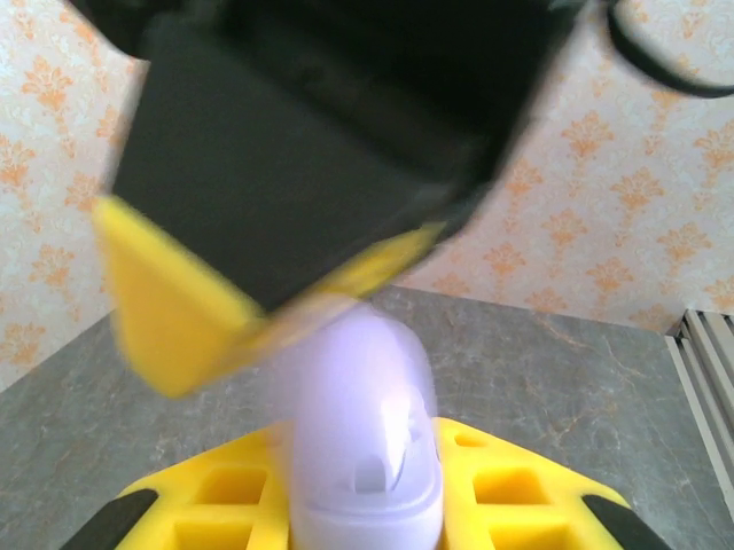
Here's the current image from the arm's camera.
The depth of the surface at column 576, row 183 is 22.5 inches.
Relative to the camera, the surface at column 457, row 466 sits at a depth of 2.7 inches.
When the surface at column 181, row 36 and the surface at column 33, row 431 are compared by distance to the camera, the closer is the surface at column 181, row 36.
The camera is separated from the surface at column 114, row 441 by 16.9 inches.
From the viewpoint of this photo, the surface at column 622, row 174 is 21.7 inches away.
